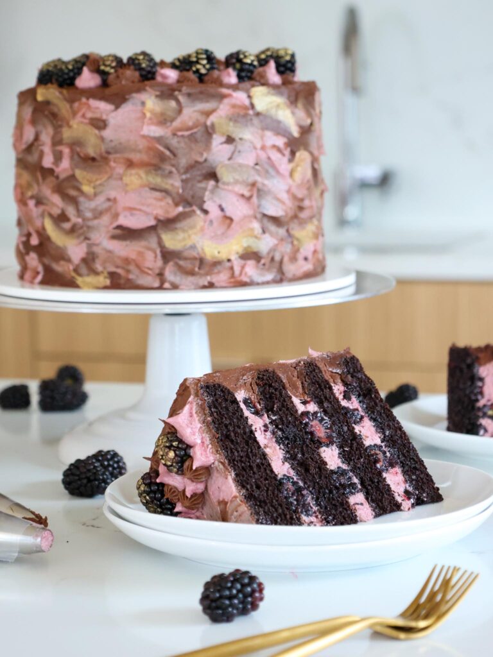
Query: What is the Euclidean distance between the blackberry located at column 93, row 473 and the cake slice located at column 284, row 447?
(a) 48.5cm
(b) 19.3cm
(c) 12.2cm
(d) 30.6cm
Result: (c)
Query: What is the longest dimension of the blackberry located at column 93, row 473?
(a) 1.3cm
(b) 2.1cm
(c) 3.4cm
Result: (c)
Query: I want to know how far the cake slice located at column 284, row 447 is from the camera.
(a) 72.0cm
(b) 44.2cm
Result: (a)
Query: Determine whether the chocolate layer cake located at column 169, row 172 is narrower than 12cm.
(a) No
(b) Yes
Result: (a)
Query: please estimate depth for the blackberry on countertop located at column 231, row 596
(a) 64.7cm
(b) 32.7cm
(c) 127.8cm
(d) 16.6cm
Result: (a)
